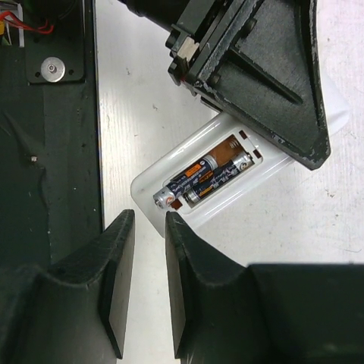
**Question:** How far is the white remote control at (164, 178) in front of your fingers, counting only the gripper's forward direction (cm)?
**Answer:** 3.7 cm

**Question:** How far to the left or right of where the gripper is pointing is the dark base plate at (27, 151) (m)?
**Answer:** Left by 0.148 m

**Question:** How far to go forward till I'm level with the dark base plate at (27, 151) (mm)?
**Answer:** 174 mm

